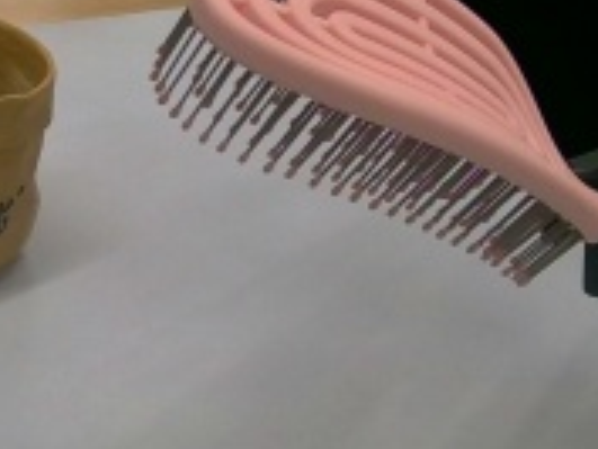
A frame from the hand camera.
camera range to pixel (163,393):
24.8 cm
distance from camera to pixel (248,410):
25.6 cm
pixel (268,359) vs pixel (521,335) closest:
Pixel (268,359)
